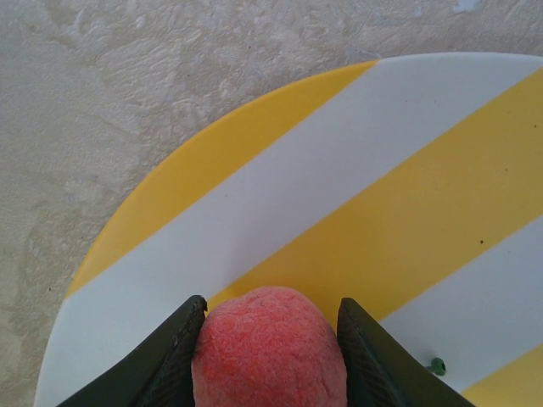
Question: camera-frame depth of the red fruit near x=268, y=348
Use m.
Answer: 0.073 m

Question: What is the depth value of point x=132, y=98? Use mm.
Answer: 125 mm

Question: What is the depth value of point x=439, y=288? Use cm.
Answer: 9.8 cm

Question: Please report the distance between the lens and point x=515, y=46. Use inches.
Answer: 4.0 in

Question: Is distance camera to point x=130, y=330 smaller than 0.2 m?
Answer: yes

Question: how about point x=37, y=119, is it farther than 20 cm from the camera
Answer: no

